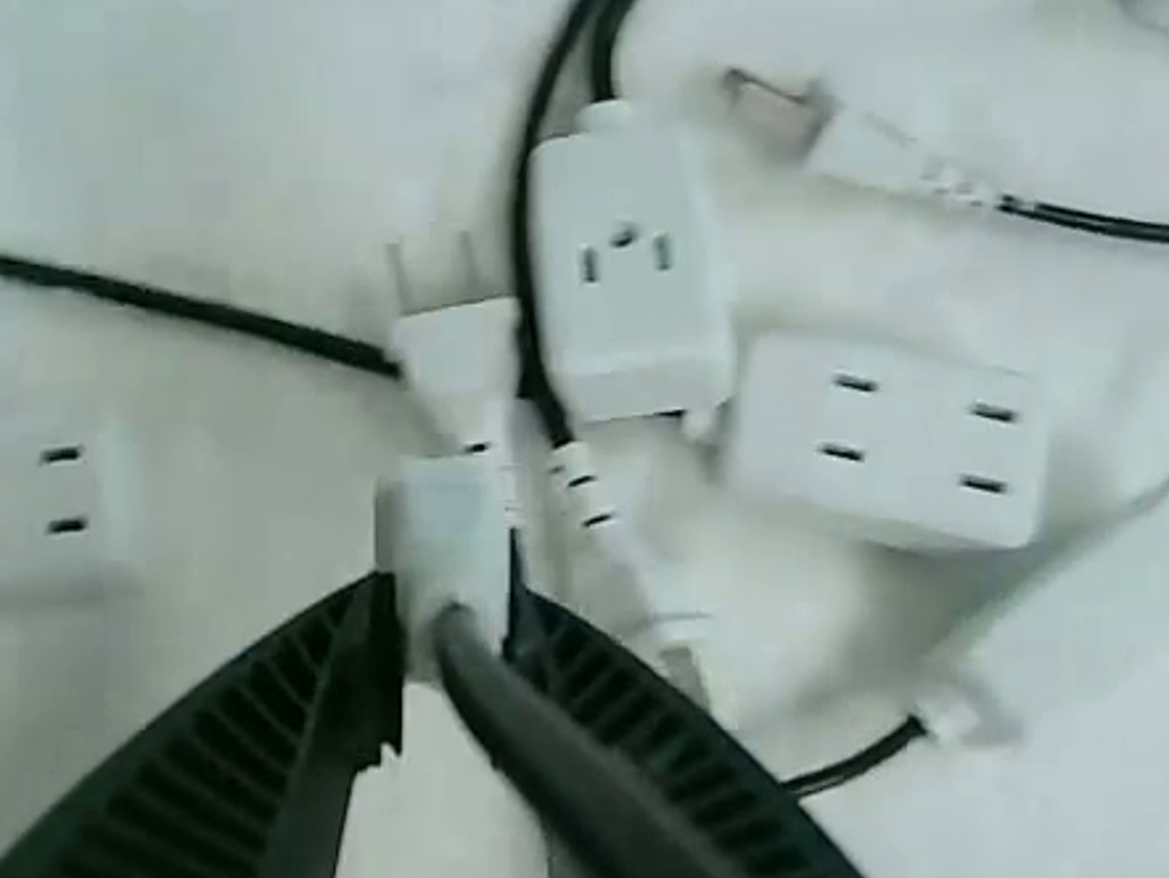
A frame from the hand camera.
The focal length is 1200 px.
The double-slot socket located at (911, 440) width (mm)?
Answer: approx. 32 millimetres
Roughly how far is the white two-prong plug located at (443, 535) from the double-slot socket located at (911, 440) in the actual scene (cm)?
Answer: approx. 9.7 centimetres
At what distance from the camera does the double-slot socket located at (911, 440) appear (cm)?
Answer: approx. 19.4 centimetres
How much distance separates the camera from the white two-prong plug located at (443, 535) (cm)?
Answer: approx. 13.3 centimetres
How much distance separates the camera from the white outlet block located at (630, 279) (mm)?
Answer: approx. 197 millimetres
